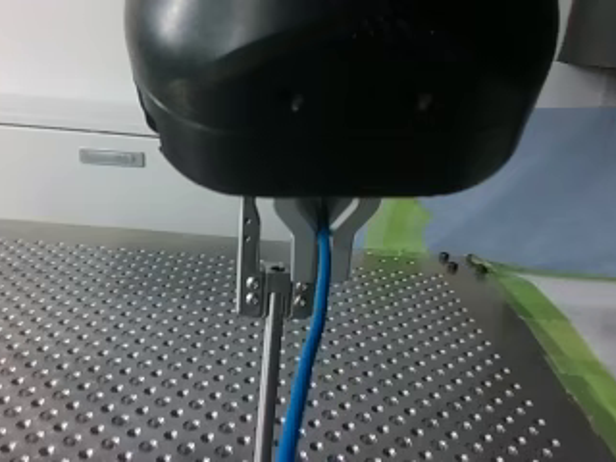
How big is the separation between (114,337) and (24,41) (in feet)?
3.417

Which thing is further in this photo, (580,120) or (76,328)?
(580,120)

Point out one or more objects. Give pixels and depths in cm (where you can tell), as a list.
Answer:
- clip (274,285): 23.0 cm
- perforated table (52,366): 36.4 cm
- blue cable (303,376)

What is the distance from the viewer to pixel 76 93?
1.248m

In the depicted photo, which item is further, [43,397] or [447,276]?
[447,276]

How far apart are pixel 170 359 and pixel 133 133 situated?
0.745 meters

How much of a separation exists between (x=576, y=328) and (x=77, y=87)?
110.0cm

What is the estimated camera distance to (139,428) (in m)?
0.317

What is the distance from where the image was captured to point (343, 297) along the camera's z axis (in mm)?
519

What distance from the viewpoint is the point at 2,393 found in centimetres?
33.2

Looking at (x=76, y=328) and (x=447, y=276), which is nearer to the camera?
(x=76, y=328)

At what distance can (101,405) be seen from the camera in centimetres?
33.2

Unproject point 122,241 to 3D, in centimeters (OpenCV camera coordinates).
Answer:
(-19.3, 1.1, 59.7)

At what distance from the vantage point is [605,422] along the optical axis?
0.376m

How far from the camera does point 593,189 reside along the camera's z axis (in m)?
0.887

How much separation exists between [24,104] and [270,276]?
1.095 metres

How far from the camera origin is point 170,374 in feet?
1.217

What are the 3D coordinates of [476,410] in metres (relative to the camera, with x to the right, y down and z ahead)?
(0.105, 0.113, 0.370)
